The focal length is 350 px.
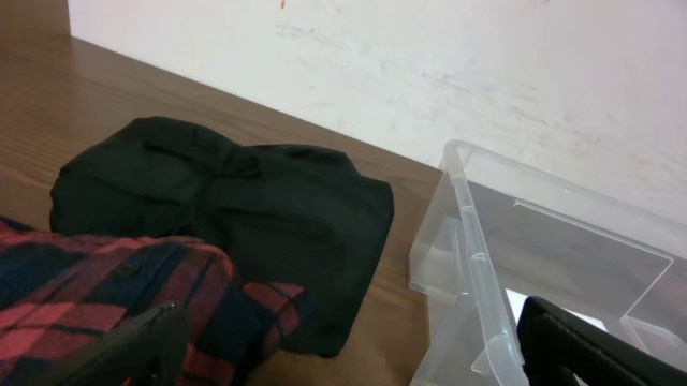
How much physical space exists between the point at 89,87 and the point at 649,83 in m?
0.796

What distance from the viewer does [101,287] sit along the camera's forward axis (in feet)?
0.549

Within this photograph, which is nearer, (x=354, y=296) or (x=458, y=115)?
(x=354, y=296)

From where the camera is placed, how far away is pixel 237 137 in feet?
1.622

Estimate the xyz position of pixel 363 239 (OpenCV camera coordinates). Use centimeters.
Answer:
(1.6, 4.2, 31.8)

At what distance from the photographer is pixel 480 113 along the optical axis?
0.558 meters

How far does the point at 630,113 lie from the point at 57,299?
2.273 feet

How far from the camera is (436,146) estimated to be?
59.6cm

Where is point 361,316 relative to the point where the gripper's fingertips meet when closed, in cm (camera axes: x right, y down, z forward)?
(1.4, 7.4, 20.9)

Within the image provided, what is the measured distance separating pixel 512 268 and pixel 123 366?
0.437m

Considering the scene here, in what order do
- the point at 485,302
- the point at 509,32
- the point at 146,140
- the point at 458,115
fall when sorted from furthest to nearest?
the point at 458,115
the point at 509,32
the point at 146,140
the point at 485,302

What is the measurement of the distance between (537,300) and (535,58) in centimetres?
53.1

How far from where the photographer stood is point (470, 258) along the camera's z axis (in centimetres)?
19.4

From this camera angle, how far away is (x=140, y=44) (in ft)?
1.943

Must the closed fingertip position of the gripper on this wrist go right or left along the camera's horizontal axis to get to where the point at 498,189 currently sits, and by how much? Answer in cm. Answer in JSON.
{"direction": "right", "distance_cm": 16.5}

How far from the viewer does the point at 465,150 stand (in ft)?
1.136

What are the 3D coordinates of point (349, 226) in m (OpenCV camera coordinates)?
(0.003, 0.030, 0.318)

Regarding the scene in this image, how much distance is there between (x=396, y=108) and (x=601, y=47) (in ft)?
0.984

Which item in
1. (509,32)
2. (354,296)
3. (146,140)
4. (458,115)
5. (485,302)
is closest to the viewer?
(485,302)

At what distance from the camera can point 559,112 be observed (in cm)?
53.8

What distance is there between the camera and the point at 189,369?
0.512 ft

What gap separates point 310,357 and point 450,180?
0.560ft

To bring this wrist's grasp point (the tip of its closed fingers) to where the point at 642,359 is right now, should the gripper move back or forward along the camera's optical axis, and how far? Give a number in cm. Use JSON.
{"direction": "back", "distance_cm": 3.5}

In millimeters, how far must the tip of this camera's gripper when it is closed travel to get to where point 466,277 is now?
117

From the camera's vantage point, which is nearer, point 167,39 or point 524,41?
point 524,41

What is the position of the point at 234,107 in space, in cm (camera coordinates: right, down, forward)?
(-18.2, -14.1, 56.8)
